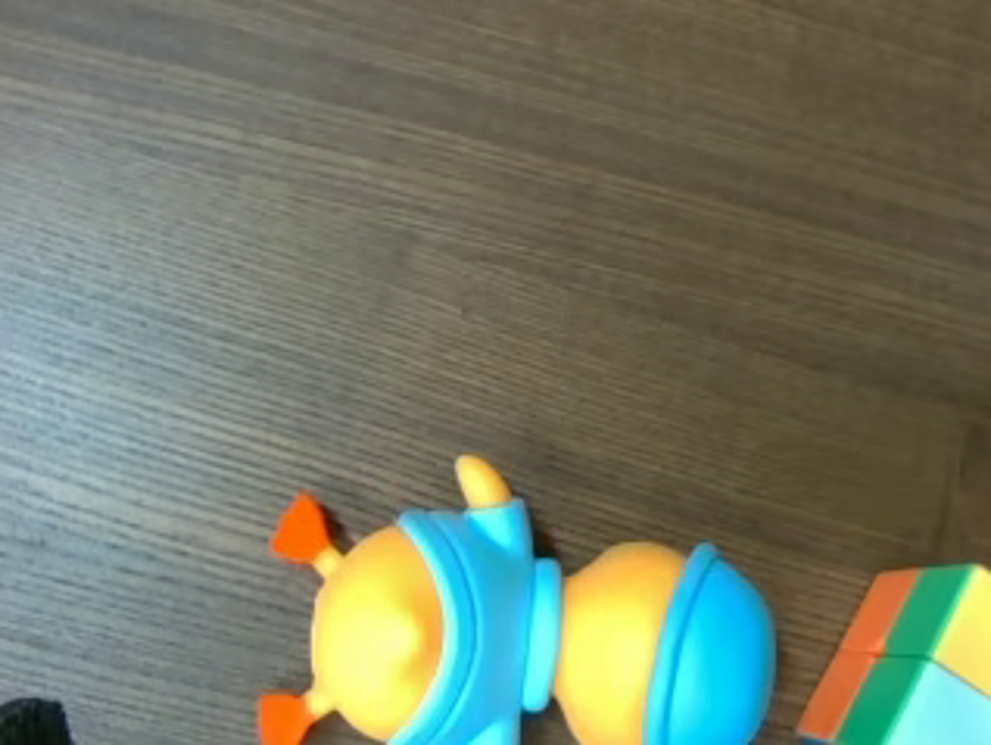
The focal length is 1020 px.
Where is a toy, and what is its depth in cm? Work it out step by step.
Position in the image: (459, 637)
Opposite edges: (318, 595), (757, 728)
Apparent size = sqrt((757 - 318)**2 + (728 - 595)**2) = 459 px
Real size ~ 10.0 cm
Distance = focal length * real size / apparent size = 1020 * 10.0 / 459 = 22.2 cm
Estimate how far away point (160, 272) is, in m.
0.269
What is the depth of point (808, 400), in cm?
28.4
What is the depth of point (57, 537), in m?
0.249
